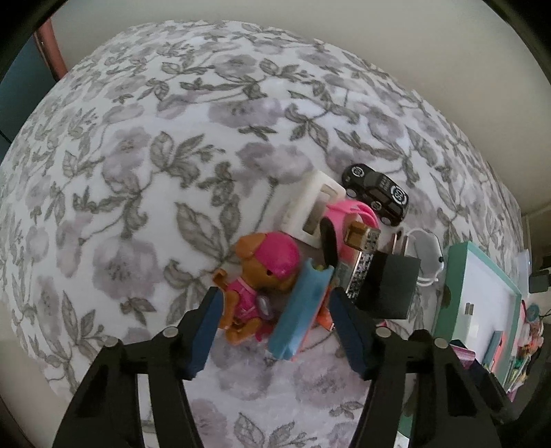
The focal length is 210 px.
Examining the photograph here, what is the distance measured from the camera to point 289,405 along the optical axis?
13.6 centimetres

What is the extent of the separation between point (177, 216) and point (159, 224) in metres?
0.017

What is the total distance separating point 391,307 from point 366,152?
16.1cm

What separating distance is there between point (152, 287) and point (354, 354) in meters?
0.149

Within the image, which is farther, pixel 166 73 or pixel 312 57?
pixel 312 57

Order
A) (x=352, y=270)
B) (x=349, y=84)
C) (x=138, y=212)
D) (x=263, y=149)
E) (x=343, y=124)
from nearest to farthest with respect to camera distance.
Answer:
1. (x=352, y=270)
2. (x=138, y=212)
3. (x=263, y=149)
4. (x=343, y=124)
5. (x=349, y=84)

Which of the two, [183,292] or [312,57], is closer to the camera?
[183,292]

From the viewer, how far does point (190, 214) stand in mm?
163

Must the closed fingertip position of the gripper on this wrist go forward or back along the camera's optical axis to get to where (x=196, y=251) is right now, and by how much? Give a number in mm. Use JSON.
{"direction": "forward", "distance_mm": 26}

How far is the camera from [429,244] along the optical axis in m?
0.162

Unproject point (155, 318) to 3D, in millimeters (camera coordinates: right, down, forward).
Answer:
(-94, 65, 139)

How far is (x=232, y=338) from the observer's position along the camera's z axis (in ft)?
0.422

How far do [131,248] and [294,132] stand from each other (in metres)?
0.188

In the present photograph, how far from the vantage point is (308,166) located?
7.43 inches

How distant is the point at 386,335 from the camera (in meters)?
0.071

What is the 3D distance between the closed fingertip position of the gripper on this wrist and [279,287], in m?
0.006

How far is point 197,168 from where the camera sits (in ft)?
0.567

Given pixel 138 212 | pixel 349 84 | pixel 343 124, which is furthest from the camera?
pixel 349 84

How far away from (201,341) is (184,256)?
0.093 m

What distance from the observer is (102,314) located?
0.131m

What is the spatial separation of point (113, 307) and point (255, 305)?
12.6 cm

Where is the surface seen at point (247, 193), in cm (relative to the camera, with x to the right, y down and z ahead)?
(-2.3, -3.6, 17.4)

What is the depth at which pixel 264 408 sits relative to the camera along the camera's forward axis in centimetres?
13.3

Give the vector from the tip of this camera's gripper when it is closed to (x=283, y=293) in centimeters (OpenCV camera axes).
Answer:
(0.6, 0.4, 0.8)

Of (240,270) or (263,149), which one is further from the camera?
(263,149)

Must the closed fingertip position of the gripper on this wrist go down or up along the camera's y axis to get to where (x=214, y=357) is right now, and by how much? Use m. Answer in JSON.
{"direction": "down", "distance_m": 0.058}

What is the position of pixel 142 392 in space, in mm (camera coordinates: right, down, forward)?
(-115, 135, 119)
